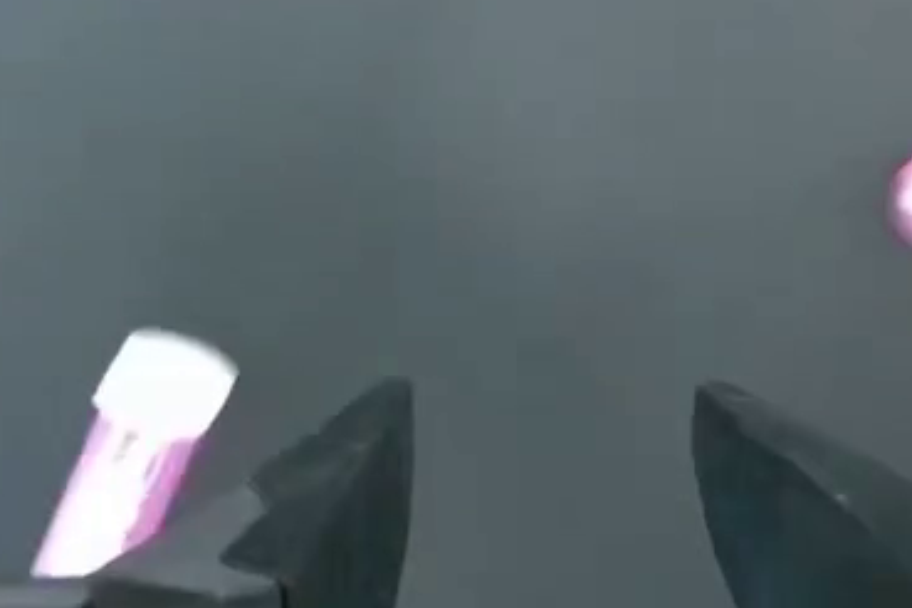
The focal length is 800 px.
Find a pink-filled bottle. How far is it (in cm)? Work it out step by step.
Position in the image: (166, 381)
Opposite edges: (87, 442), (175, 487)
Apparent size = sqrt((175 - 87)^2 + (487 - 442)^2) = 99 px
Actual size: about 2.3 cm
Depth = focal length * actual size / apparent size = 800 * 2.3 / 99 = 18.6 cm
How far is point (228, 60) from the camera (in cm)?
19.5
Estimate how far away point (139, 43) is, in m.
0.191
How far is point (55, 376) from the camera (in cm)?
19.7
